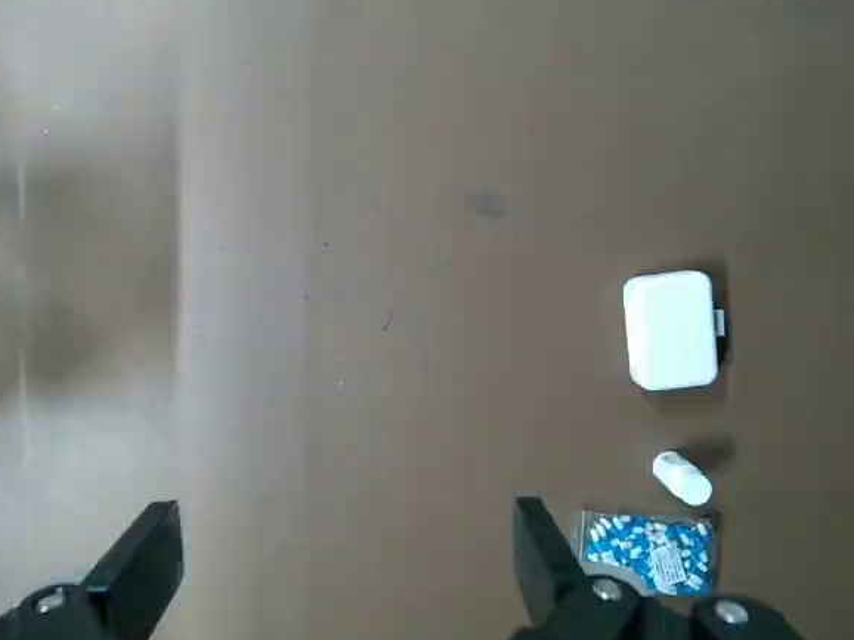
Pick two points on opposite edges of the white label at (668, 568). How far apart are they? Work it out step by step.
Real size ~ 4.9 cm
Opposite edges: (664, 546), (673, 592)
Size in the image = sqrt((673 - 664)**2 + (592 - 546)**2) = 47 px
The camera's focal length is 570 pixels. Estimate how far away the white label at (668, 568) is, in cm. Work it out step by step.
Depth = focal length * real size / size in the image = 570 * 4.9 / 47 = 59.4 cm
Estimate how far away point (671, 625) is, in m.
0.095
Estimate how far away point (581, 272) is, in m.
0.559
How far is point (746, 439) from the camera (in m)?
0.570
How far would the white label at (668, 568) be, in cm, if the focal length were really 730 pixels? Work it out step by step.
Depth = focal length * real size / size in the image = 730 * 4.9 / 47 = 76.1 cm
